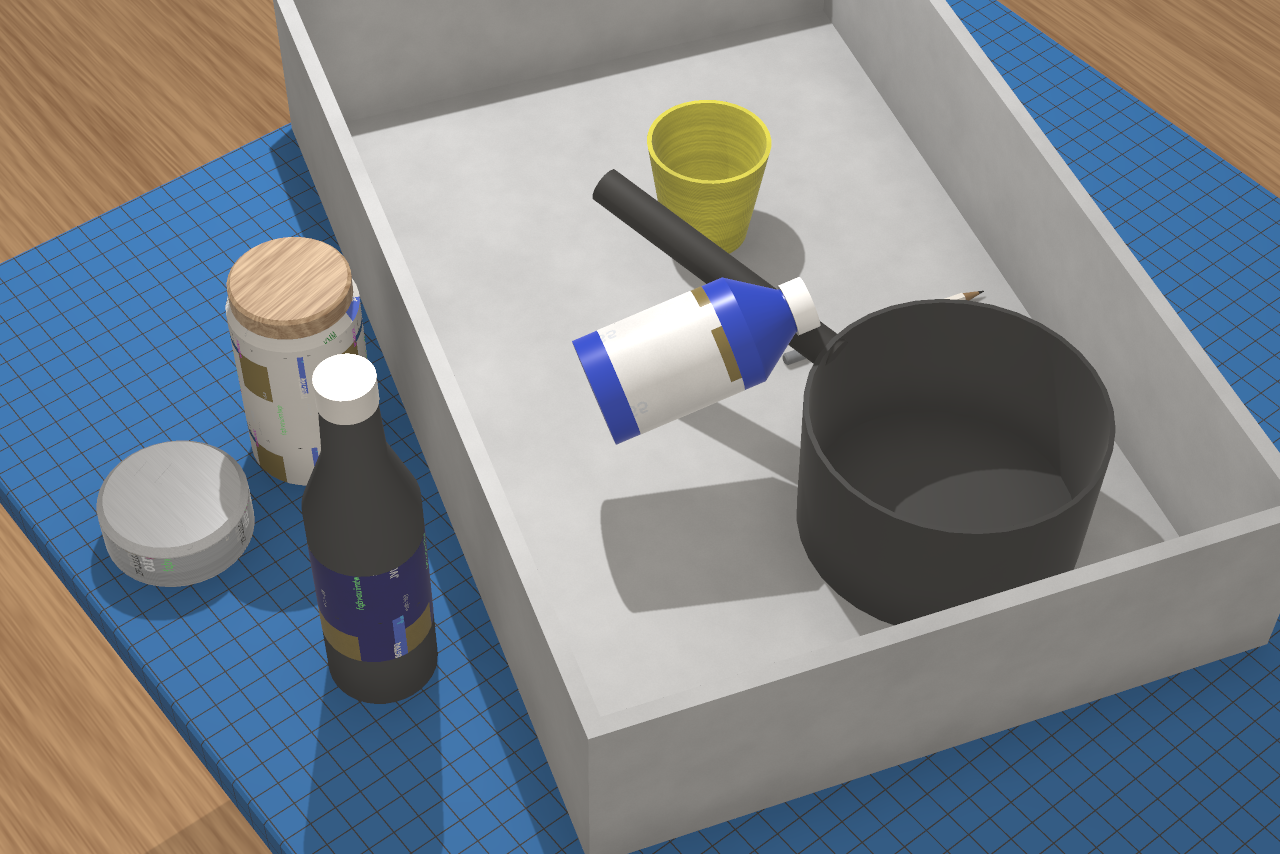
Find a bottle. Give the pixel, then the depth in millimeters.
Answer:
(367,543), 1058 millimeters

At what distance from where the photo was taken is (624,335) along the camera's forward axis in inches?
46.29

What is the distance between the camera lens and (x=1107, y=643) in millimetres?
1128

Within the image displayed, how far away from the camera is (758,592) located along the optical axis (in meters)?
1.212

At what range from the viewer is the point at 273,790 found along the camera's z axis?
3.702 feet

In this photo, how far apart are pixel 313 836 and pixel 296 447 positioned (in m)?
0.233

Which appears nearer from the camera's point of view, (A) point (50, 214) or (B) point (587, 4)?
(B) point (587, 4)

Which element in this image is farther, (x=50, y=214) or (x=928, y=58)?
(x=50, y=214)

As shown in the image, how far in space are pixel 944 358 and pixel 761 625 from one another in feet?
0.650

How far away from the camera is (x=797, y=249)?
139.0 centimetres

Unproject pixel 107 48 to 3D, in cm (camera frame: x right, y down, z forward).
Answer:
(-63.4, -45.0, 256.2)

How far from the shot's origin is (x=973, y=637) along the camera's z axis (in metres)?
1.072

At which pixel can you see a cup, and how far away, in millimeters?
(710, 155), 1392 millimeters

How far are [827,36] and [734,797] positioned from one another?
63.9 centimetres

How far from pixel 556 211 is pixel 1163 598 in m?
0.497

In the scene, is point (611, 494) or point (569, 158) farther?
point (569, 158)

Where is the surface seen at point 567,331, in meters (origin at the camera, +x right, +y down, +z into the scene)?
(-0.045, -0.059, 1.341)

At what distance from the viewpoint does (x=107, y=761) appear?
6.307 ft

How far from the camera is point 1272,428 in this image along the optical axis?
1.300m
